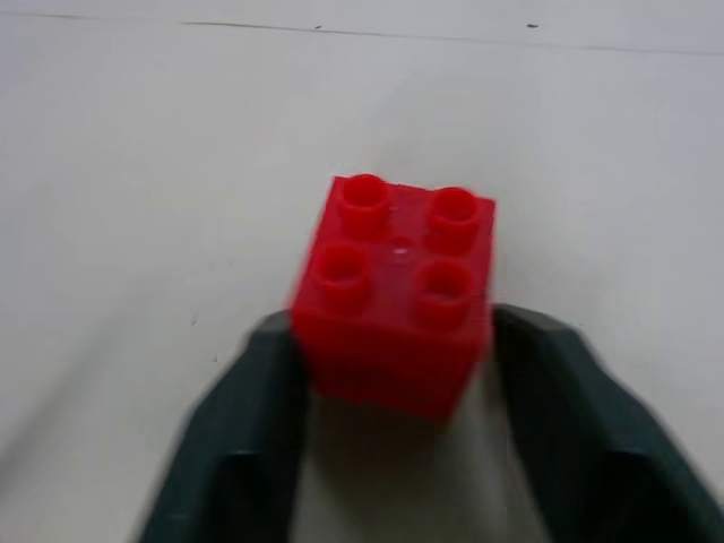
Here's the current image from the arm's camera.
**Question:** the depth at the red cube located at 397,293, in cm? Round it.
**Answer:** Around 8 cm.

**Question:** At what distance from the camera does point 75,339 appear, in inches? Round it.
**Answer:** Estimated at 4 in.

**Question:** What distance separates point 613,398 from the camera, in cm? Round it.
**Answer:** Roughly 7 cm from the viewpoint.

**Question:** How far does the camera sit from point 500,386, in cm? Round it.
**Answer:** It's roughly 9 cm from the lens.

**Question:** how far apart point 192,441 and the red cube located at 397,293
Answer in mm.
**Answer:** It comes to 38 mm.

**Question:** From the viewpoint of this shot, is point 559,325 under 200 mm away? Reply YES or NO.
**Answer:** YES.

